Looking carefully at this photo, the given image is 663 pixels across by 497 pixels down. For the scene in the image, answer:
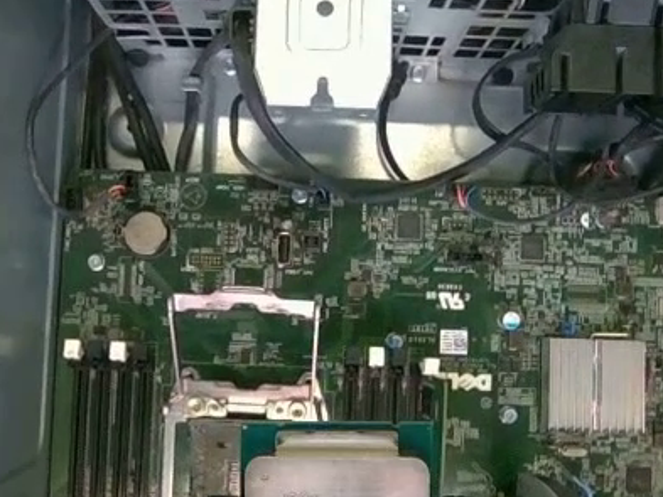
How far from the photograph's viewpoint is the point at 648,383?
1.030 ft

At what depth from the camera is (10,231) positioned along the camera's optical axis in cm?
26.0

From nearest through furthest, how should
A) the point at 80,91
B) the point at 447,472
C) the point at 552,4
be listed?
the point at 552,4 < the point at 447,472 < the point at 80,91

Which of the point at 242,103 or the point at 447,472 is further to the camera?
the point at 242,103

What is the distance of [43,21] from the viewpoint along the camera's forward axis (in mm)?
285

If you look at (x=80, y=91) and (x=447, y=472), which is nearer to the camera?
(x=447, y=472)

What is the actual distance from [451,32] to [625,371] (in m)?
0.17

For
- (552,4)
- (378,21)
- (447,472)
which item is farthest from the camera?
(447,472)

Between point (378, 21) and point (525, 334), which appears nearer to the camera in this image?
point (378, 21)

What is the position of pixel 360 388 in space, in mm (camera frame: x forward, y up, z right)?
(304, -64, 13)

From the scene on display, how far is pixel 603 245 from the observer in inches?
12.56

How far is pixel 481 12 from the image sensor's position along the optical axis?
0.920 feet

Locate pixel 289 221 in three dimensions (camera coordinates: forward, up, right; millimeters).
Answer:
(305, 12, -19)

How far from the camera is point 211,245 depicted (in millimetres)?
312

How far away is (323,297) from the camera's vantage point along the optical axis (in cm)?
31.2

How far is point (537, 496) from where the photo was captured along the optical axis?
266 millimetres

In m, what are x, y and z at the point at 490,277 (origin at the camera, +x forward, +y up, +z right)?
(0.316, -0.014, 0.074)

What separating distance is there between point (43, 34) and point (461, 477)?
0.27 m

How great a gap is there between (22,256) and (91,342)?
0.05m

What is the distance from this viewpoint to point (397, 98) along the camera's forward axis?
328mm

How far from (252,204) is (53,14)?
0.404ft

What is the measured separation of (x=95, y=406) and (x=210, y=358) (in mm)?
57

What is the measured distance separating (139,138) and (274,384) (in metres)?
0.14
